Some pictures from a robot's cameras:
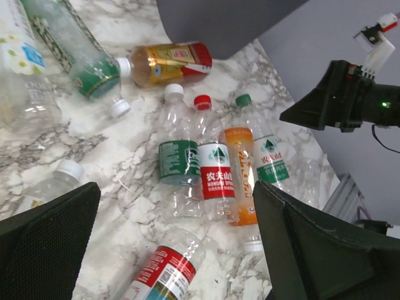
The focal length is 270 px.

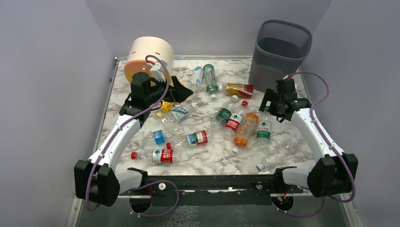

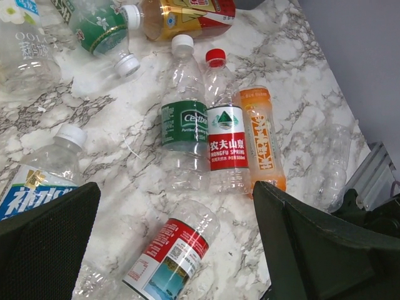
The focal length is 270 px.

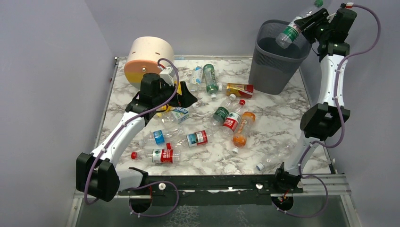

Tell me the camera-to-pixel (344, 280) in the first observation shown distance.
2.6 inches or so.

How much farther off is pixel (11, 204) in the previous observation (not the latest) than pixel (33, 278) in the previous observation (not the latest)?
Roughly 5.6 inches farther from the camera.

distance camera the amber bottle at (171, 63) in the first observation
Roughly 17.5 inches from the viewpoint.

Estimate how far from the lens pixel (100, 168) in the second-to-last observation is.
About 13.2 inches from the camera.

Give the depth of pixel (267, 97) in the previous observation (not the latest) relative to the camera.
It's roughly 17.1 inches from the lens.

